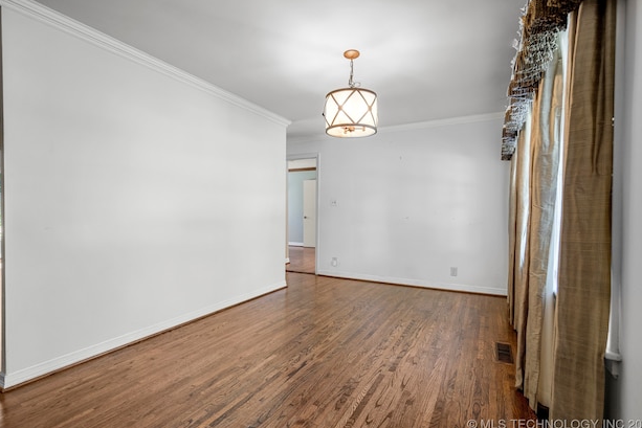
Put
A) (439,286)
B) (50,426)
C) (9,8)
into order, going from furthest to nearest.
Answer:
(439,286) > (9,8) > (50,426)

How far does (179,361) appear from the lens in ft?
8.64

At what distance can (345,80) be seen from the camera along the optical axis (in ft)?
11.3

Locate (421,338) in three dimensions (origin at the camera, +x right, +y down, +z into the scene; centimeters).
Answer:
(95, 118, 309)

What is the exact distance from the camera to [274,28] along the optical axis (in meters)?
2.50

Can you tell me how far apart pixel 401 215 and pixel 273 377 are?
139 inches

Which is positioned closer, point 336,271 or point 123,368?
point 123,368

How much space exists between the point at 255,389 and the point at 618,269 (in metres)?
2.09

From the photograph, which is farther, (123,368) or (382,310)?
(382,310)

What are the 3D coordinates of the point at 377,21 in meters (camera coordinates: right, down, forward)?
(0.41, -1.40, 2.38)

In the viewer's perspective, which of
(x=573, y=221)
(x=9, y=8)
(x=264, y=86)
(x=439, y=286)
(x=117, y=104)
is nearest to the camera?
(x=573, y=221)

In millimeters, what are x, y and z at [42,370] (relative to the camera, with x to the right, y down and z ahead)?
(-1993, 1124, 2364)

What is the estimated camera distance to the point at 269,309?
398cm

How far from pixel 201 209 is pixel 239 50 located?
67.5 inches

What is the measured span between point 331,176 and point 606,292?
4913 mm

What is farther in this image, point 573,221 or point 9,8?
point 9,8

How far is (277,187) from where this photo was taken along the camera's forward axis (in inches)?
193

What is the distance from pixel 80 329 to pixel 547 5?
353 centimetres

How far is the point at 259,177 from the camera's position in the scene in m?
4.54

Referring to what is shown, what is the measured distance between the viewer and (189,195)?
139 inches

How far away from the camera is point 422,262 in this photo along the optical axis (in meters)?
5.11

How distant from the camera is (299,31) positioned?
2533 mm

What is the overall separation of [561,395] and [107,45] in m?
3.72
